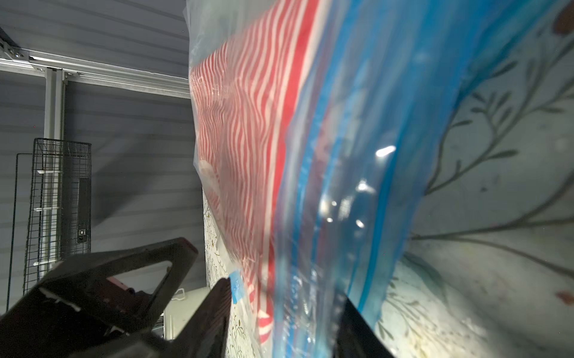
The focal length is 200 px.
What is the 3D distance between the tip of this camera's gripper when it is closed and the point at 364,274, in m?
0.049

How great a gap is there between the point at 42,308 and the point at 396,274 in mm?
182

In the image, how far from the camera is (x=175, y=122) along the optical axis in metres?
0.694

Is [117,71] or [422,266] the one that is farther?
[117,71]

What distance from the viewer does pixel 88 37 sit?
1.634ft

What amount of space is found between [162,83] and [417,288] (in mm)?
802

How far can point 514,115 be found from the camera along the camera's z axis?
0.067m

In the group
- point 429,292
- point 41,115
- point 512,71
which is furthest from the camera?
point 41,115

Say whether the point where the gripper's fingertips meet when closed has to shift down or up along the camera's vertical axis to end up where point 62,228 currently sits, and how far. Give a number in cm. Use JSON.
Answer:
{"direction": "down", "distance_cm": 7.8}

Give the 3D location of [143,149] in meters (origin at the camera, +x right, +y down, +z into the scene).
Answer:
(-0.427, -0.079, 0.641)

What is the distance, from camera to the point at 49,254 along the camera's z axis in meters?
0.508

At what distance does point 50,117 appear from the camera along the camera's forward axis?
53.6 centimetres

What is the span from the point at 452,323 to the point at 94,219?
767 millimetres

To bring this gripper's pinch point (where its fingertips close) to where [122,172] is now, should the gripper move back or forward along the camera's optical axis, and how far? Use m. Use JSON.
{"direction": "forward", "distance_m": 0.514}

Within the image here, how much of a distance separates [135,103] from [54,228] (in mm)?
387

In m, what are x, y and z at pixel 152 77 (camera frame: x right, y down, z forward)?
(-0.406, -0.297, 0.651)

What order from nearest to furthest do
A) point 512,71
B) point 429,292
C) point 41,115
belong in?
point 512,71
point 429,292
point 41,115

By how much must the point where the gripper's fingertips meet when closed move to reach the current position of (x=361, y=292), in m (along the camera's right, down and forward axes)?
(0.046, 0.010, 0.016)

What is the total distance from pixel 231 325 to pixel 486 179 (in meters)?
0.433

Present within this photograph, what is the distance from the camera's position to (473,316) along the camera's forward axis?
77 mm

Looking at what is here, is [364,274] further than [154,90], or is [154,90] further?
[154,90]

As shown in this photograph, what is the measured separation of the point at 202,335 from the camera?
6.4 centimetres

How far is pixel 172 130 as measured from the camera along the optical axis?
686 millimetres

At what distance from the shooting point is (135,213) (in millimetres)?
613

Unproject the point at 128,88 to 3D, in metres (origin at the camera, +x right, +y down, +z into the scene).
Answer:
(-0.474, -0.259, 0.639)

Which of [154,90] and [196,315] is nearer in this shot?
[196,315]

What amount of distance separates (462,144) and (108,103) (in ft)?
2.681
